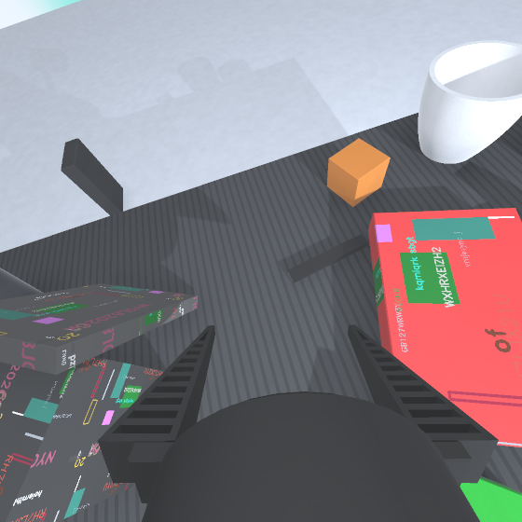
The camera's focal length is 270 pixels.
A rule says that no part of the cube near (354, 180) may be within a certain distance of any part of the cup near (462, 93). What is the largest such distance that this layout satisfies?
Roughly 5 cm
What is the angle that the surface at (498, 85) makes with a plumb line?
Roughly 8 deg
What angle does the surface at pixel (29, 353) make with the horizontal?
Roughly 30 deg
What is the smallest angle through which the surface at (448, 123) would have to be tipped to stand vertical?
Roughly 7 deg
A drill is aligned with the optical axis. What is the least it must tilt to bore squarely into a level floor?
Roughly 29 deg
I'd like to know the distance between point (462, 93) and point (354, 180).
Roughly 16 cm
